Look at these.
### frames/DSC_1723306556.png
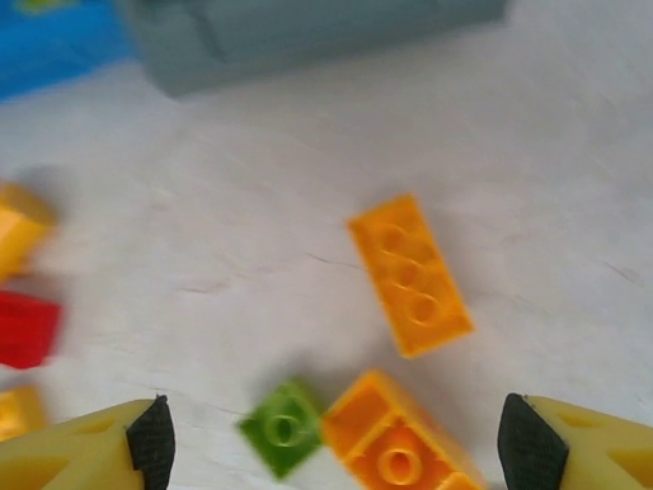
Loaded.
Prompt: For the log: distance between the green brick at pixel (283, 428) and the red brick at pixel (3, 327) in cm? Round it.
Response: ~15 cm

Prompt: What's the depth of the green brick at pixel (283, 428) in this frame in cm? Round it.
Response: ~22 cm

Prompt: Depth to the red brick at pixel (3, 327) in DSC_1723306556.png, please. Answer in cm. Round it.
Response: ~24 cm

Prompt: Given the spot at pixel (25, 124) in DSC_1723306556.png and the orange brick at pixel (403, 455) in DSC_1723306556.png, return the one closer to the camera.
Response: the orange brick at pixel (403, 455) in DSC_1723306556.png

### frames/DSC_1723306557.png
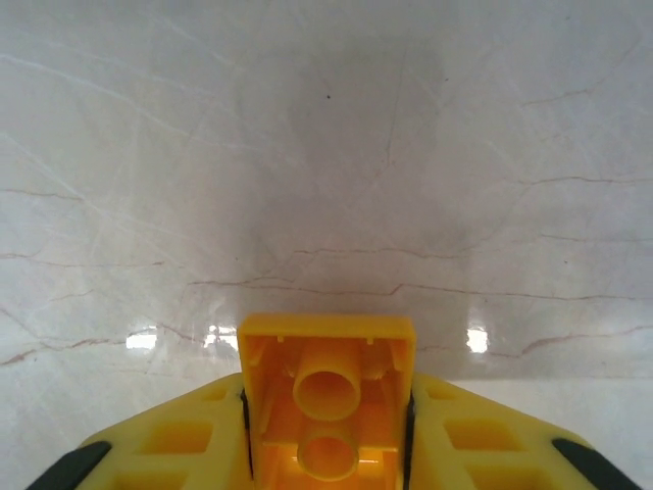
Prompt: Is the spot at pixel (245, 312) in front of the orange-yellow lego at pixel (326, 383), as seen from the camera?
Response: no

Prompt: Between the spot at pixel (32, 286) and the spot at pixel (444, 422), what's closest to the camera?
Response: the spot at pixel (444, 422)

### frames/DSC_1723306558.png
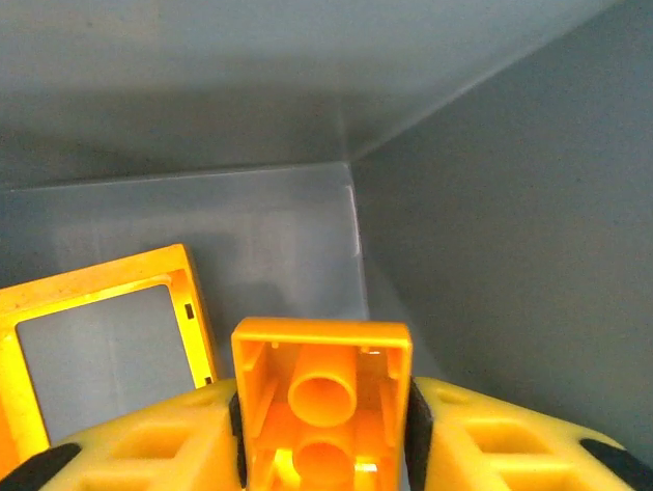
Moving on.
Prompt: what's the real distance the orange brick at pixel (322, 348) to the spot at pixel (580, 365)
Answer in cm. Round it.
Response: ~5 cm

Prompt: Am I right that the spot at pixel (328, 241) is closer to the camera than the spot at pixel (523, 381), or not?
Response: no

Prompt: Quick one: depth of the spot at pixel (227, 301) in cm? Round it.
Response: ~14 cm

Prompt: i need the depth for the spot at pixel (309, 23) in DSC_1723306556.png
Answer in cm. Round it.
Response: ~20 cm

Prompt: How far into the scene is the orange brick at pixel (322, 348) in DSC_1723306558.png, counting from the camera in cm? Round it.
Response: ~8 cm

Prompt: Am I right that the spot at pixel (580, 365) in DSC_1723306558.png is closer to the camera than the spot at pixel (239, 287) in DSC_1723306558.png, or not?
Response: yes

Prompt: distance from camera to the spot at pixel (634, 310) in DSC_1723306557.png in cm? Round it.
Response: ~9 cm

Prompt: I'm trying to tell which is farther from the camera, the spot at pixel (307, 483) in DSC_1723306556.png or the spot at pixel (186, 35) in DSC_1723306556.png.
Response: the spot at pixel (307, 483) in DSC_1723306556.png

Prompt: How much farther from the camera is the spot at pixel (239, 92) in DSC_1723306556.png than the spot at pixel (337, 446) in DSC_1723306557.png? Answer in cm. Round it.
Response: 17 cm

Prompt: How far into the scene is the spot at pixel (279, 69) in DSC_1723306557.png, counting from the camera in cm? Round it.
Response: ~8 cm

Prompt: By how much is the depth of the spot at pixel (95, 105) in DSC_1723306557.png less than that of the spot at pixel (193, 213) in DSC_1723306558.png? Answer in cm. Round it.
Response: 5 cm

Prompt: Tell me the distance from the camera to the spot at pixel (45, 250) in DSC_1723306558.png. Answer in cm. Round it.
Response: ~12 cm

